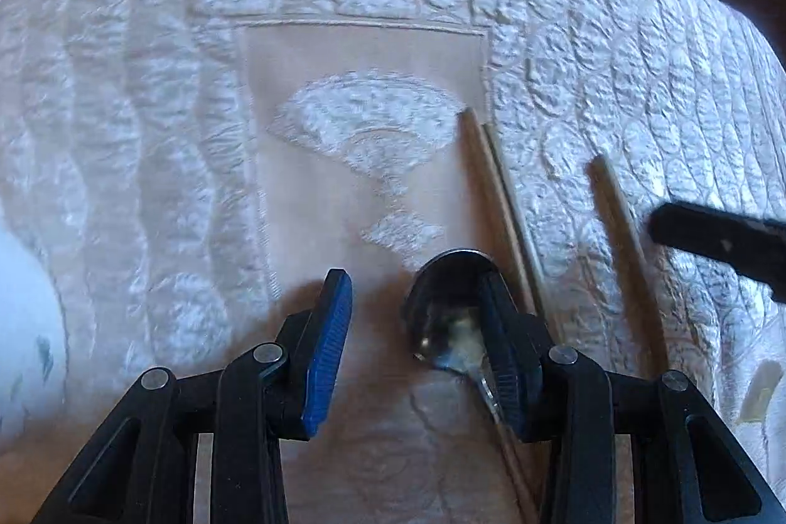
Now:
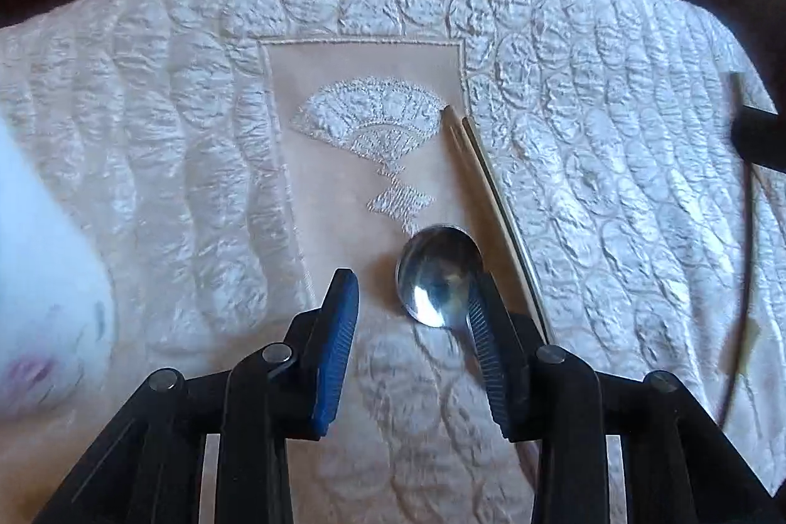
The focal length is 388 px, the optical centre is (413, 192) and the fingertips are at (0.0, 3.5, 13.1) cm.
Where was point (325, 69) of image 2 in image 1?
[315, 58]
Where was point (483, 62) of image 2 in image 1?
[511, 57]
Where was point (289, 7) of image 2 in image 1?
out of view
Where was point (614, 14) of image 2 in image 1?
[659, 11]
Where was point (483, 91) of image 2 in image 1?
[509, 93]
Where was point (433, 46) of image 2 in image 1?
[451, 35]
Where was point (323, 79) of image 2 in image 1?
[311, 70]
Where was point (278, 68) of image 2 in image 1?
[255, 55]
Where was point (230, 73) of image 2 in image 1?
[197, 61]
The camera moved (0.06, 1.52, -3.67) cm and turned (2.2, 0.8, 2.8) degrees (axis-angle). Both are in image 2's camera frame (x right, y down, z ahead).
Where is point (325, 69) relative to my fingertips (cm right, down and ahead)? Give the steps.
Same point in image 1: (315, 58)
Lens distortion: small
Corrected for the turn = (315, 58) rotated by (-2.2, -0.8, -2.8) degrees = (304, 79)
Disparity in x = 304 - 325 = -21 px
Pixels from centre = 304 - 413 = -109 px
Depth = (focal length × move right - pixels from centre × move ahead) / disparity = (388 × 0.06 - (-109) × (-3.67)) / (-21) = (23.28 - 400.03) / (-21) = -376.75 / (-21) = 17.9 cm
Right of the camera ≈ -4.3 cm
Down from the camera ≈ -6.0 cm
From the fingertips = (right, down, depth) - fingertips = (-4.3, -6.0, 17.9) - (0.0, 3.5, 13.1) = (-4.3, -9.5, 4.8) cm
Between the fingers? no
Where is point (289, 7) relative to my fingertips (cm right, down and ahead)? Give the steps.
Same point in image 1: out of view, so can't triangulate
Estimated depth ≈ 16.2 cm
Right of the camera ≈ -5.9 cm
Down from the camera ≈ -8.8 cm
From the fingertips = (right, down, depth) - fingertips = (-5.9, -8.8, 16.2) - (0.0, 3.5, 13.1) = (-5.9, -12.3, 3.1) cm
Between the fingers? no
